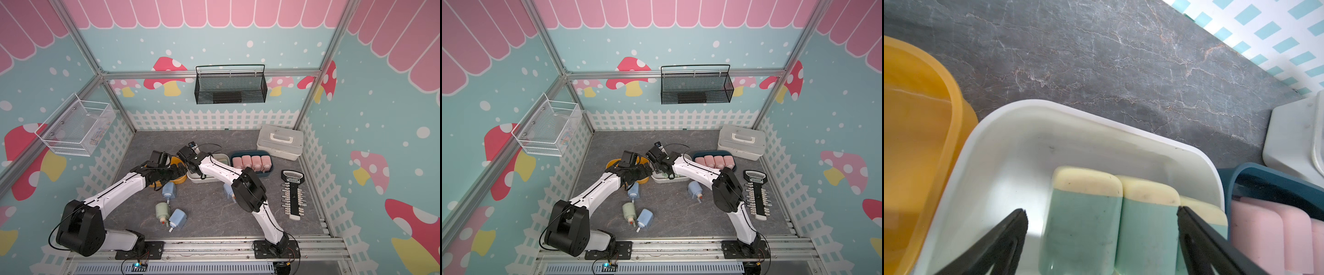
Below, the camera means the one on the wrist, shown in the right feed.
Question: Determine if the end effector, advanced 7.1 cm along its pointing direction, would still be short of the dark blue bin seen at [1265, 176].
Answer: yes

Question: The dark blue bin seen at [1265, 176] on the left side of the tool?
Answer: no

